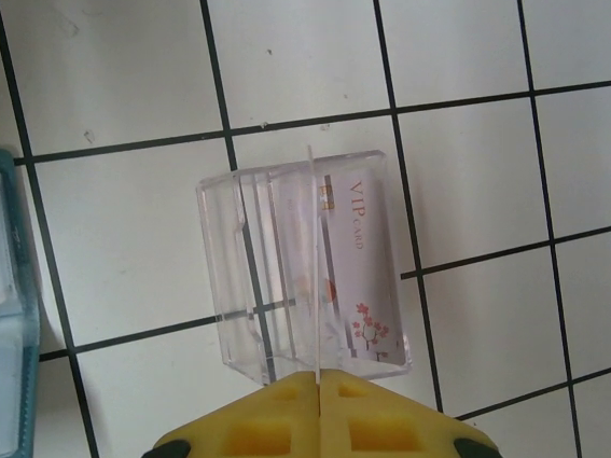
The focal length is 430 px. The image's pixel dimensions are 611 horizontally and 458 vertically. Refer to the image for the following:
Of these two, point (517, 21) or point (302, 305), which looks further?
point (517, 21)

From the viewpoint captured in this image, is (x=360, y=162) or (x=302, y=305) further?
(x=302, y=305)

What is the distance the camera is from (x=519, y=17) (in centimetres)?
27.7

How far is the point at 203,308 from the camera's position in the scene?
0.234 meters

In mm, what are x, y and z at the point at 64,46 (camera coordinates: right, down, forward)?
(-123, -92, 217)

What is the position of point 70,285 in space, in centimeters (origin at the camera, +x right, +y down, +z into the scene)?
(-12.2, 2.9, 21.9)

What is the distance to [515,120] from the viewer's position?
0.276 meters

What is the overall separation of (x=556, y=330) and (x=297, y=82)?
0.778 feet

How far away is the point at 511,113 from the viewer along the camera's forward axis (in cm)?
27.5

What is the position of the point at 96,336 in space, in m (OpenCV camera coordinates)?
(-0.110, 0.057, 0.222)

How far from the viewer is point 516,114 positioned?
0.276 meters

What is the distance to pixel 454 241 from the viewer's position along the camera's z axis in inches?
10.54

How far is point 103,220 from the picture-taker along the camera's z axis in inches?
8.75

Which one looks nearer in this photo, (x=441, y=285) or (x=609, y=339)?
(x=441, y=285)

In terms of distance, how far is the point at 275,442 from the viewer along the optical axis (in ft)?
0.228

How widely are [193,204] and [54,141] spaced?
75 mm

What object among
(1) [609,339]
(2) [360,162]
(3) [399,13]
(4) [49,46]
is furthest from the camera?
(1) [609,339]

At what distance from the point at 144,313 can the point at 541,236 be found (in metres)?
0.254

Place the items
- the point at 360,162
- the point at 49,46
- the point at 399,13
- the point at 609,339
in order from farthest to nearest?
the point at 609,339 → the point at 399,13 → the point at 49,46 → the point at 360,162

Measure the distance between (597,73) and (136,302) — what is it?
0.331m

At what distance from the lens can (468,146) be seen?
269 millimetres

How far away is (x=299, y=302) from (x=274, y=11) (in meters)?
0.165

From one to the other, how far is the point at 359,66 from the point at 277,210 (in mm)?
98
